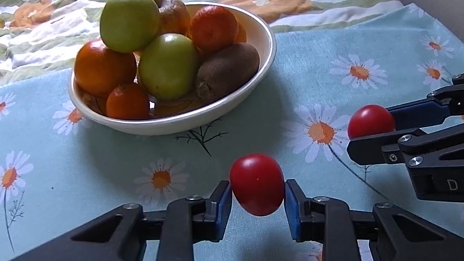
1. How long do you think the brown kiwi at [229, 67] is?
59mm
2. The brown kiwi at [229, 67] or the cream bowl at [260, 36], which one's closer?
the brown kiwi
3. The light blue daisy-print cloth at [38, 171] is how far from the cream bowl at [260, 36]?
243mm
